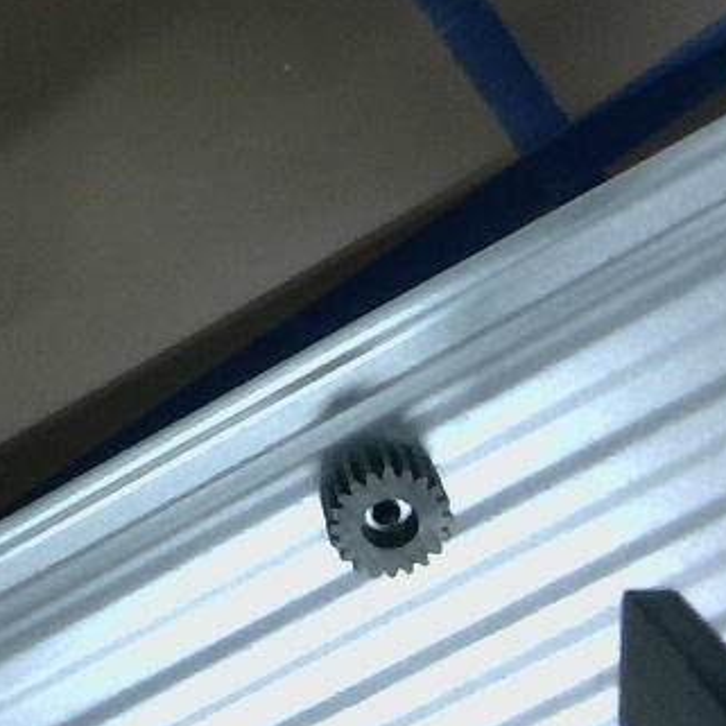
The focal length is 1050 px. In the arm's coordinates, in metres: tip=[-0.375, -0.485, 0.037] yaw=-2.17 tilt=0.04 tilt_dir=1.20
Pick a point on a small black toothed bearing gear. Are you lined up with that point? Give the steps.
Small black toothed bearing gear: at (385, 503)
Spot straight below the gripper: (291, 545)
Offset right in the picture ~ 0.017 m
Offset up in the picture ~ 0.010 m
Picture right, in the arm's axes = (cos(yaw), sin(yaw)) = (cos(-2.17), sin(-2.17)) = (-0.564, -0.826)
Picture up, in the arm's axes = (-sin(yaw), cos(yaw)) = (0.826, -0.564)
Move = offset right * picture right + offset up * picture up = 0.017 * (-0.564, -0.826) + 0.010 * (0.826, -0.564) = (-0.001, -0.020) m
Target = tip + move = (-0.375, -0.485) + (-0.001, -0.020) = (-0.376, -0.505) m
Length of the move = sqrt((-0.001)**2 + (-0.020)**2) = 0.02002 m
Lined up (within 0.02 m)? 0.02002 >= 0.02, so no
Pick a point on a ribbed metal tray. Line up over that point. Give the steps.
Ribbed metal tray: at (672, 387)
Spot straight below the gripper: (291, 545)
Offset right in the picture ~ 0.067 m
Offset up in the picture ~ 0.029 m
Picture right, in the arm's axes = (cos(yaw), sin(yaw)) = (cos(-2.17), sin(-2.17)) = (-0.564, -0.826)
Picture up, in the arm's axes = (-sin(yaw), cos(yaw)) = (0.826, -0.564)
Move = offset right * picture right + offset up * picture up = 0.067 * (-0.564, -0.826) + 0.029 * (0.826, -0.564) = (-0.014, -0.072) m
Target = tip + move = (-0.375, -0.485) + (-0.014, -0.072) = (-0.389, -0.557) m
Length of the move = sqrt((-0.014)**2 + (-0.072)**2) = 0.073 m
Lined up before moving (within 0.02 m)? 0.073 >= 0.02, so no
